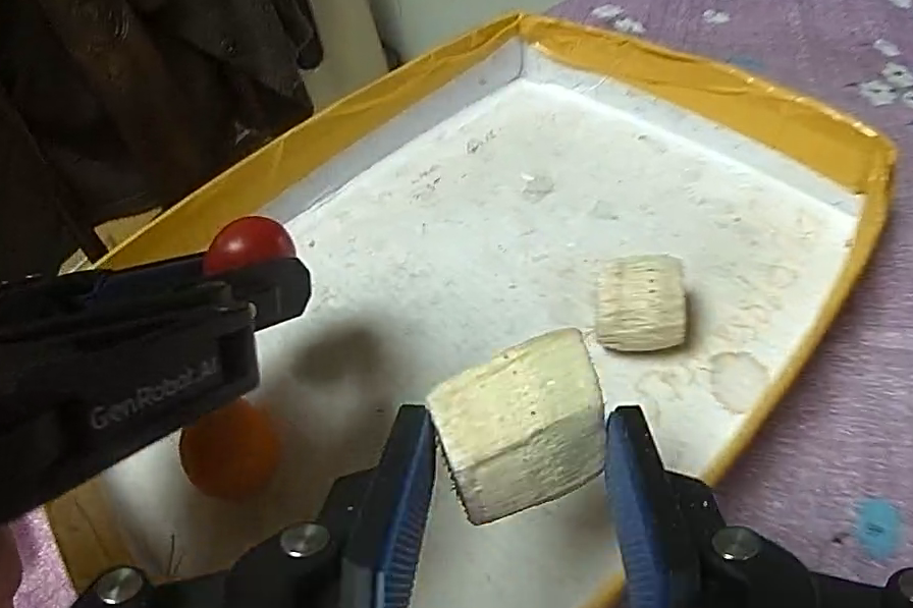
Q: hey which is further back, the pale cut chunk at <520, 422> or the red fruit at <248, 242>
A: The red fruit
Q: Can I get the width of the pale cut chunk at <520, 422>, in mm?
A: 30 millimetres
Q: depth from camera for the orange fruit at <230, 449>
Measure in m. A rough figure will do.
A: 0.17 metres
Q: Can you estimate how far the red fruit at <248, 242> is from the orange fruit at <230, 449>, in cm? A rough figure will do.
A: 6 centimetres
